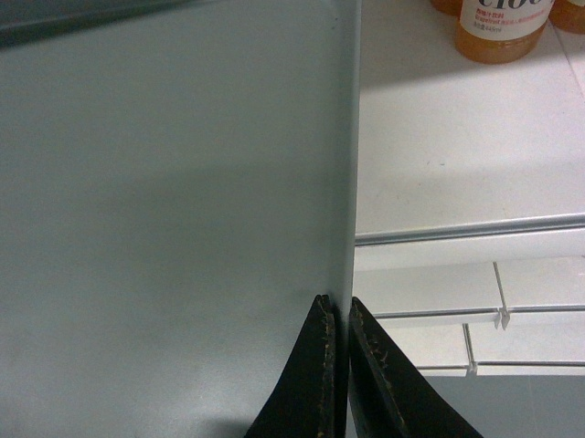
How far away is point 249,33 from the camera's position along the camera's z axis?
0.151 metres

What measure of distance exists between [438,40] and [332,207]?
0.281m

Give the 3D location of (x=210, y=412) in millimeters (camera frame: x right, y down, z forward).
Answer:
(-25, 54, 105)

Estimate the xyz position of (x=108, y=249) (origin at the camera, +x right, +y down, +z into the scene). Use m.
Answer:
(-0.067, 0.008, 0.127)

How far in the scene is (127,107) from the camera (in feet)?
0.487

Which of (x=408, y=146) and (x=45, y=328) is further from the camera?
(x=408, y=146)

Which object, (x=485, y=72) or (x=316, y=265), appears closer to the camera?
(x=316, y=265)

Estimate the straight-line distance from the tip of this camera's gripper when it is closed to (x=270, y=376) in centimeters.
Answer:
2.6

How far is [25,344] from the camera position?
12.4 cm

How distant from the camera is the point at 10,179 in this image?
14.8 cm

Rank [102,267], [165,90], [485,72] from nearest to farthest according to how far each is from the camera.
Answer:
[102,267] → [165,90] → [485,72]

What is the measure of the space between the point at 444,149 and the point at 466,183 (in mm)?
33

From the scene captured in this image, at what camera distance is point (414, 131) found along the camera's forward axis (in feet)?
0.920

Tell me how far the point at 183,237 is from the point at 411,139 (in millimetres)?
210

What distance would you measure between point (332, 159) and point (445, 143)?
0.183m

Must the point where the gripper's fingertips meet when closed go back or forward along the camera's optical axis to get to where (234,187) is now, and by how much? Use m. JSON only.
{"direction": "forward", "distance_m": 0.025}

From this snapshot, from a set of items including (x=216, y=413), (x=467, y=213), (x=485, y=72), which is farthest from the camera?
(x=485, y=72)

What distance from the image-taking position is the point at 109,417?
111 mm

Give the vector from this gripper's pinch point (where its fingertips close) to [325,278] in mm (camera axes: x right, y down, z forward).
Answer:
(-2, -8, 2)

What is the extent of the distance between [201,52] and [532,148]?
22.6cm

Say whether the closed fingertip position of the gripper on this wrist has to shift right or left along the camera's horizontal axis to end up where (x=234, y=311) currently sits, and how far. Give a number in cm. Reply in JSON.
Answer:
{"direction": "left", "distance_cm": 2.9}

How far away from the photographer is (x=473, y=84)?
0.288m

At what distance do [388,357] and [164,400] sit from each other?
7.2cm

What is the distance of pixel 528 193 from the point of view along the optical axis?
0.237 metres

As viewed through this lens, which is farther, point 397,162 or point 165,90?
point 397,162

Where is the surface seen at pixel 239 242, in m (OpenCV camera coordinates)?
(-0.019, 0.005, 0.119)

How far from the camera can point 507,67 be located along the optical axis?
28.8 centimetres
